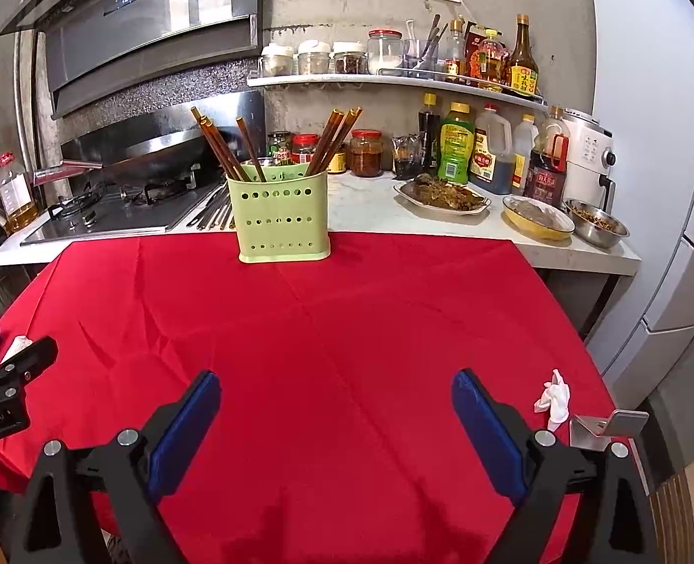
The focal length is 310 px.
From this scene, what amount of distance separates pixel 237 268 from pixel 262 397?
230 mm

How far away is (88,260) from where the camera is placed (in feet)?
1.49

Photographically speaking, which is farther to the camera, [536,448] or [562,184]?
[562,184]

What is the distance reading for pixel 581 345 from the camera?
1.022 ft

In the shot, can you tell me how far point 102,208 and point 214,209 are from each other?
440mm

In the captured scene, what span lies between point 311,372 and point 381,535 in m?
0.17

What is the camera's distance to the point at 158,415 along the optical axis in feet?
0.24

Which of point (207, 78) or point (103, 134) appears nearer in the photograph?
point (207, 78)

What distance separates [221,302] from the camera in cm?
37.3

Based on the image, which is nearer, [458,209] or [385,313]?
[385,313]

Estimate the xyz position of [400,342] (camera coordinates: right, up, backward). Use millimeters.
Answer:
(59, -66, -326)

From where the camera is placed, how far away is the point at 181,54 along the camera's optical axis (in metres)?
0.61

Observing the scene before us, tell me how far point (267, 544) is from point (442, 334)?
0.28 metres

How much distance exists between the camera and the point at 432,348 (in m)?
0.32

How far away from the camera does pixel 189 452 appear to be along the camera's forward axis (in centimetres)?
7.7

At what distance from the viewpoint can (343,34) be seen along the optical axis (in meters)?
0.64

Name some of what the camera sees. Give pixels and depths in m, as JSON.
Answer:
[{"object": "crumpled tissue", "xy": [553, 400], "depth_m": 0.229}, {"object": "red tablecloth", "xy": [331, 348], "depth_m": 0.319}]

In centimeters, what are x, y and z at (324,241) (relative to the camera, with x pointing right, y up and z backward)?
(-3.3, 6.1, -45.3)
